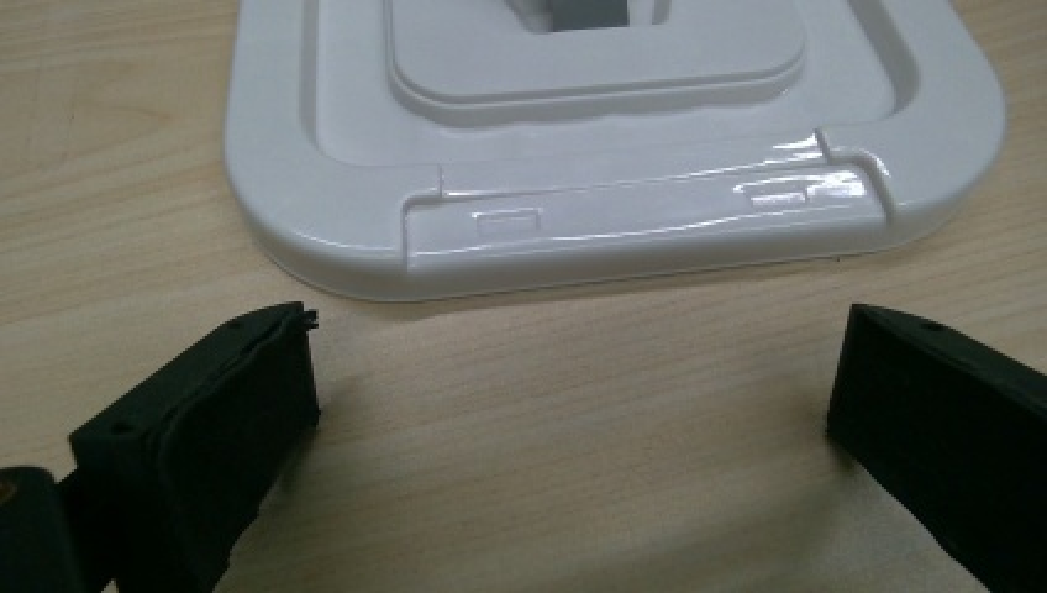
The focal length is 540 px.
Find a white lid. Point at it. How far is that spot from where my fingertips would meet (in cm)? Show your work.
Where the fingertips would meet: pixel (569, 332), depth: about 11.4 cm
White lid: pixel (618, 186), depth: about 10.6 cm
Ahead = object depth - fingertip depth = 10.6 - 11.4 = -0.8 cm
Right of the fingertips: about 0.9 cm
Down from the fingertips: about -2.9 cm
Straight-line distance = sqrt(ahead^2 + right^2 + down^2) = sqrt((-0.8)^2 + 0.9^2 + (-2.9)^2) = 3.1 cm
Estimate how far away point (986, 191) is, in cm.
11.9
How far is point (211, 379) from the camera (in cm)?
6.3
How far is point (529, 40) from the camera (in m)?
0.124
